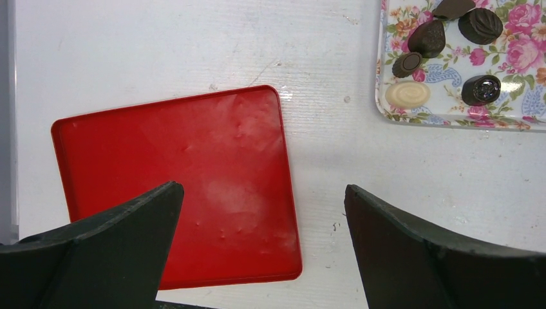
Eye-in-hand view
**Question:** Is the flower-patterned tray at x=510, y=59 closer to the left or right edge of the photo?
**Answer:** right

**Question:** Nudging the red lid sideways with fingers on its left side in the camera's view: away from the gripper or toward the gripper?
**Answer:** toward the gripper

